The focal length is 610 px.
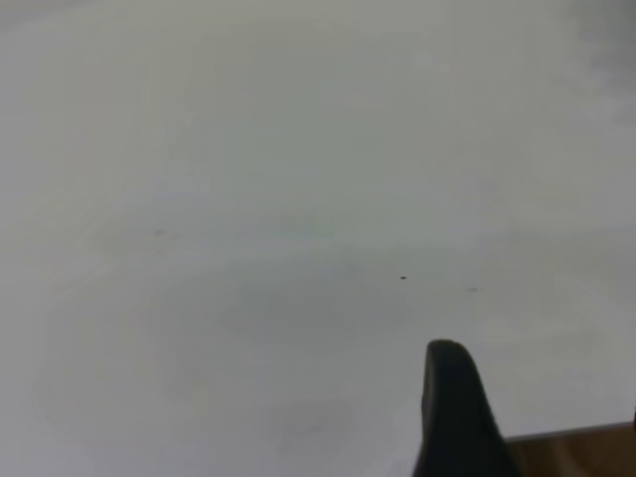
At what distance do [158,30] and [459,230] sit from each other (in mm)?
375

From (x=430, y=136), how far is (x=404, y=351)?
0.702ft

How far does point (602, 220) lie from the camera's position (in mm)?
528

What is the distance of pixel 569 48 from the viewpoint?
24.79 inches

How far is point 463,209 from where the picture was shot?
53.2 centimetres

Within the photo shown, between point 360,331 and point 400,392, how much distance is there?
56 mm

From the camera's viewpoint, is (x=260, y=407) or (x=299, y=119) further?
(x=299, y=119)

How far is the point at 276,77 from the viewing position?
60.7cm

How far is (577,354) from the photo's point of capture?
469mm

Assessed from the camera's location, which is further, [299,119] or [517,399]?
[299,119]

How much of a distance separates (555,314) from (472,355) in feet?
0.252

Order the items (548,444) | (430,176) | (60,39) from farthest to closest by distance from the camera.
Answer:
(60,39) → (430,176) → (548,444)

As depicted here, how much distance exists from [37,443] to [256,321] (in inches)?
6.92

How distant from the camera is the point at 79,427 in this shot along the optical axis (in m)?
0.440

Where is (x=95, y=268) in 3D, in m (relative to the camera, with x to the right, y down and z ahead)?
(-0.188, 0.019, 0.502)

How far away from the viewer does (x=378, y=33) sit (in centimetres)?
63.8

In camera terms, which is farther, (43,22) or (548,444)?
(43,22)

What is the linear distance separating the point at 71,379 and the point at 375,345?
0.752 ft

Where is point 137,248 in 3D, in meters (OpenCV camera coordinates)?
(-0.157, 0.003, 0.511)

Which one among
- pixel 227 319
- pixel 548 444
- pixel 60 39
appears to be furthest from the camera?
pixel 60 39

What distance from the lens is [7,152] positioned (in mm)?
559

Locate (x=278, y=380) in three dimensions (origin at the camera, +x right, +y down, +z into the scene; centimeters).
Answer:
(-3.5, 10.1, 45.8)

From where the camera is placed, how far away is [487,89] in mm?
600
